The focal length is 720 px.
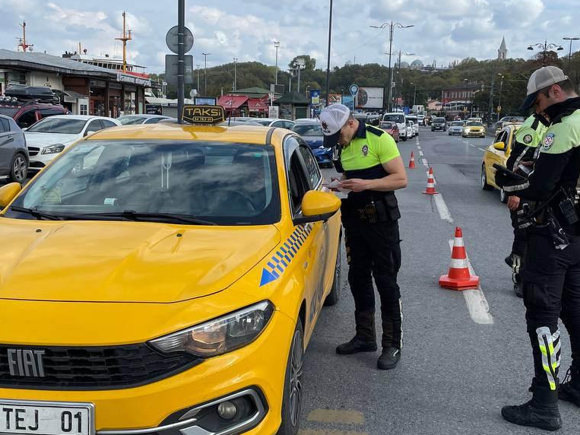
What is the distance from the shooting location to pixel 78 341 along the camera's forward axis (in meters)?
2.82

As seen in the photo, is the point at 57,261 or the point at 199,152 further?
the point at 199,152

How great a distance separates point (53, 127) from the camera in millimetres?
18554

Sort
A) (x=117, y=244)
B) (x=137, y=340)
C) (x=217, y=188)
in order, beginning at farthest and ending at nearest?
(x=217, y=188) > (x=117, y=244) > (x=137, y=340)

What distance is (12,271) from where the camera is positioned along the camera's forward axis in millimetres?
3236

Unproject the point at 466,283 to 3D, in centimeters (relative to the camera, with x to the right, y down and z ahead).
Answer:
(174, 65, 712)

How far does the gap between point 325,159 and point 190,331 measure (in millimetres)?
18132

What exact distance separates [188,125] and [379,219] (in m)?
1.58

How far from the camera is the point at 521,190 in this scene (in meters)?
4.00

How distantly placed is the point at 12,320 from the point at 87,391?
42 centimetres

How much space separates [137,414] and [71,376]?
0.99 feet

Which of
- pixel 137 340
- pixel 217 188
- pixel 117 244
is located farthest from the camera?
pixel 217 188

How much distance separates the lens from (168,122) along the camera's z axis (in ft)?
18.1

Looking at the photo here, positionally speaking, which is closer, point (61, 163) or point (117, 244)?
point (117, 244)

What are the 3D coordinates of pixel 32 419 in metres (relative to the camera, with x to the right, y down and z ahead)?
(-1.00, 0.78, 2.81)

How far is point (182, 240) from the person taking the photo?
3627 millimetres

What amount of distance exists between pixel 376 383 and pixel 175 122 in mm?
2702

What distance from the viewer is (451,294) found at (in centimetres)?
691

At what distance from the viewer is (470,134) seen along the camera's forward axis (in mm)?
56869

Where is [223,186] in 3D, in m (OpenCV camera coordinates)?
(-0.39, -0.18, 4.26)

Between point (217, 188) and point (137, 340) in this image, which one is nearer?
point (137, 340)

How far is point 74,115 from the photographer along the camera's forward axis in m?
19.1

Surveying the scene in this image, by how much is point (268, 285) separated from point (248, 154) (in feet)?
4.65
